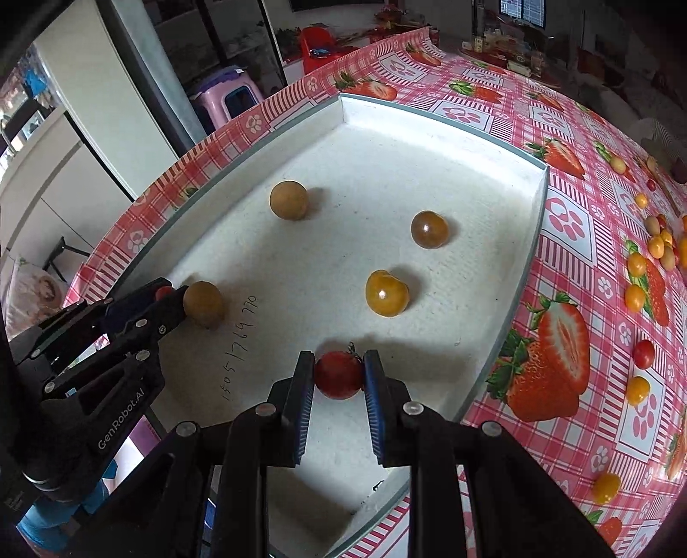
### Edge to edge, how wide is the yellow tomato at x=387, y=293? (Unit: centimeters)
roughly 2.3 centimeters

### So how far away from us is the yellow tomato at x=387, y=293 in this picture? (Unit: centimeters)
12.3 centimeters from the camera.

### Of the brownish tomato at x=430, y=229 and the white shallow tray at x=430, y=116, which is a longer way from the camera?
The white shallow tray, it's more distant.

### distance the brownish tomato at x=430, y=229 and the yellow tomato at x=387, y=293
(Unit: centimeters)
roughly 4.8 centimeters

